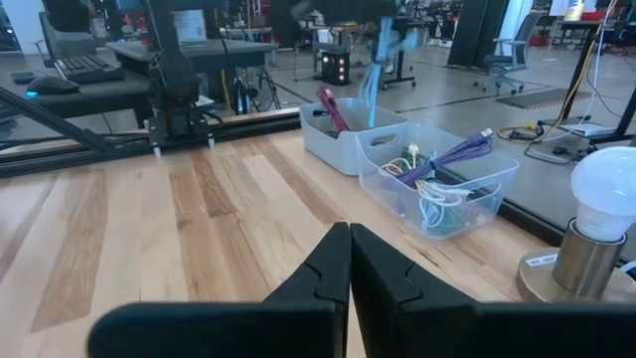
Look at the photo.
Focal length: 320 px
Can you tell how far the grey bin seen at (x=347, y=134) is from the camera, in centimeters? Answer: 51.3
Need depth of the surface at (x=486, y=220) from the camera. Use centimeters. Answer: 43.0
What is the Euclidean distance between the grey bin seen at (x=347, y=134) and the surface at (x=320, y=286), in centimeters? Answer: 46.1
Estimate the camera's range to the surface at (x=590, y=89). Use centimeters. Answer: 370.2
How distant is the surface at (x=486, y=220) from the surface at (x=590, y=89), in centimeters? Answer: 448.7
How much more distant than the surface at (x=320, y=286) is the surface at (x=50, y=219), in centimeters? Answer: 38.8
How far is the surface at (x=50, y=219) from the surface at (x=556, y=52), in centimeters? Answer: 673.8
